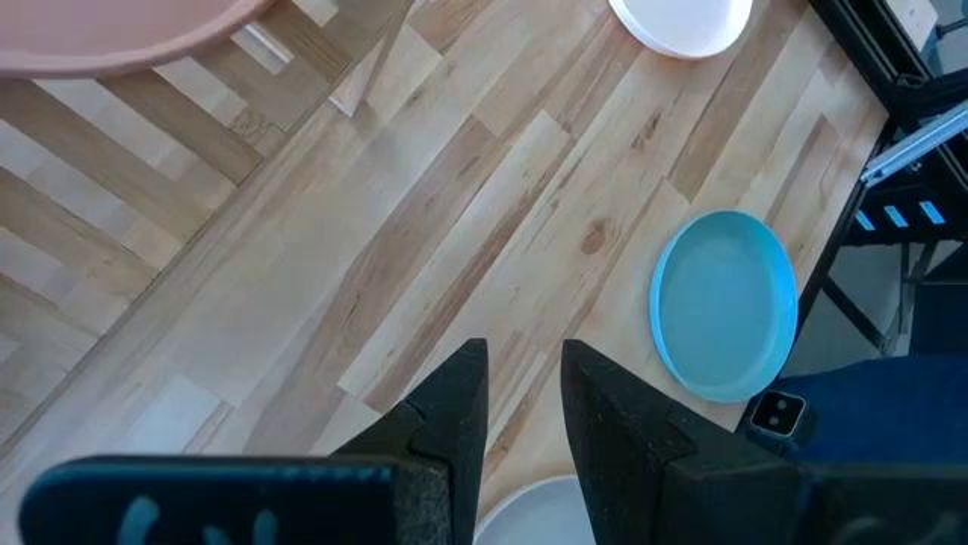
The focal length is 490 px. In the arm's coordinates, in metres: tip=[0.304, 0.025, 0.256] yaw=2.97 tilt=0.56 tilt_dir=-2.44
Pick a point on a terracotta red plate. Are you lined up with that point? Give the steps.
Terracotta red plate: at (68, 38)
Where the gripper would land: (363, 328)
Offset right in the picture ≈ -0.121 m
Offset up in the picture ≈ 0.100 m
Picture right, in the arm's axes = (cos(yaw), sin(yaw)) = (cos(2.97), sin(2.97)) = (-0.985, 0.171)
Picture up, in the arm's axes = (-sin(yaw), cos(yaw)) = (-0.171, -0.985)
Move = offset right × picture right + offset up × picture up = -0.121 × (-0.985, 0.171) + 0.100 × (-0.171, -0.985) = (0.102, -0.119) m
Goal = tip + move = (0.304, 0.025) + (0.102, -0.119) = (0.406, -0.094) m
Length of the move = √(0.102² + (-0.119)²) = 0.157 m
Lined up (within 0.02 m)? 0.157 ≥ 0.02, so no
